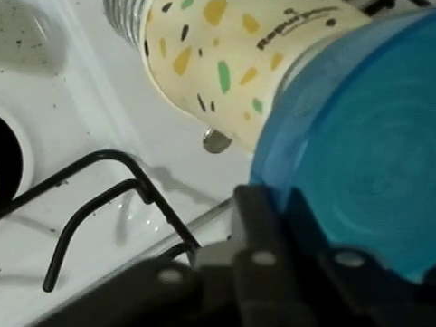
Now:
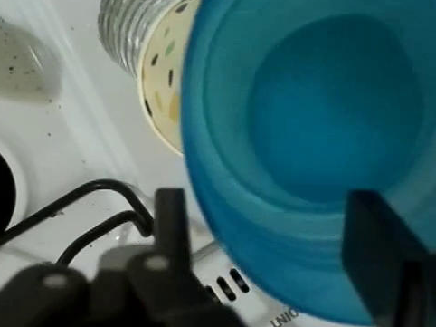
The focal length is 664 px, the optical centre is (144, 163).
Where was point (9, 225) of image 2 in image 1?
[16, 193]
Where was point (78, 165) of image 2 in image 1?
[82, 135]
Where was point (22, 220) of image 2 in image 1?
[28, 189]
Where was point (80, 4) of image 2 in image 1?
out of view
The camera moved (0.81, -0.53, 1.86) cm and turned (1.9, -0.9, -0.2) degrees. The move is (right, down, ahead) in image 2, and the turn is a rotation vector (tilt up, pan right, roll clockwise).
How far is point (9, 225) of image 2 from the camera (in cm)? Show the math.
Match in image 1: (16, 193)
Lens distortion: small
Without the rotation = (16, 193) rotated by (-1.9, 0.9, 0.2) degrees = (26, 215)
Disparity in x = 26 - 9 = 17 px
Pixels from centre = 26 - 144 = -118 px
Depth = (focal length * move right - pixels from centre * move ahead) / disparity = (664 * 0.81 - (-118) * 1.86) / 17 = (537.84 - (-219.48)) / 17 = 757.32 / 17 = 44.5 cm
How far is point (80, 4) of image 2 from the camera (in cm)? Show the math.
Match in image 1: out of view, so can't triangulate
Estimated depth: about 37.5 cm
